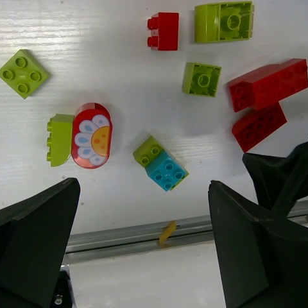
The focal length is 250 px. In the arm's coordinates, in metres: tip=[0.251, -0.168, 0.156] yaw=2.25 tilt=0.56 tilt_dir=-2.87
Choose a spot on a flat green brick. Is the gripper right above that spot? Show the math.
Flat green brick: pixel (23, 72)
Going straight down, the gripper lands at: (115, 124)
Gap right in the picture: about -0.082 m
Gap up in the picture: about 0.059 m
Picture right, in the arm's axes = (cos(yaw), sin(yaw)) = (cos(2.25), sin(2.25)) = (-0.628, 0.778)
Picture up, in the arm's axes = (-sin(yaw), cos(yaw)) = (-0.778, -0.628)
Move = gap right * picture right + gap up * picture up = -0.082 * (-0.628, 0.778) + 0.059 * (-0.778, -0.628) = (0.006, -0.101) m
New position = tip + move = (0.251, -0.168) + (0.006, -0.101) = (0.257, -0.269) m
Distance to move = sqrt(0.006^2 + (-0.101)^2) = 0.101 m
Lined up (within 0.02 m)? 0.101 >= 0.02, so no
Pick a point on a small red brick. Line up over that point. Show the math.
Small red brick: pixel (164, 30)
Going straight down, the gripper lands at: (115, 124)
Gap right in the picture: about 0.045 m
Gap up in the picture: about 0.094 m
Picture right, in the arm's axes = (cos(yaw), sin(yaw)) = (cos(2.25), sin(2.25)) = (-0.628, 0.778)
Picture up, in the arm's axes = (-sin(yaw), cos(yaw)) = (-0.778, -0.628)
Move = gap right * picture right + gap up * picture up = 0.045 * (-0.628, 0.778) + 0.094 * (-0.778, -0.628) = (-0.101, -0.024) m
New position = tip + move = (0.251, -0.168) + (-0.101, -0.024) = (0.150, -0.192) m
Distance to move = sqrt((-0.101)^2 + (-0.024)^2) = 0.104 m
Lined up already (within 0.02 m)? 0.104 >= 0.02, so no
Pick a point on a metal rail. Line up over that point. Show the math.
Metal rail: pixel (138, 234)
Going straight down, the gripper lands at: (115, 124)
Gap right in the picture: about 0.026 m
Gap up in the picture: about -0.159 m
Picture right, in the arm's axes = (cos(yaw), sin(yaw)) = (cos(2.25), sin(2.25)) = (-0.628, 0.778)
Picture up, in the arm's axes = (-sin(yaw), cos(yaw)) = (-0.778, -0.628)
Move = gap right * picture right + gap up * picture up = 0.026 * (-0.628, 0.778) + (-0.159) * (-0.778, -0.628) = (0.107, 0.120) m
New position = tip + move = (0.251, -0.168) + (0.107, 0.120) = (0.358, -0.048) m
Distance to move = sqrt(0.107^2 + 0.120^2) = 0.161 m
Lined up already (within 0.02 m)? 0.161 >= 0.02, so no
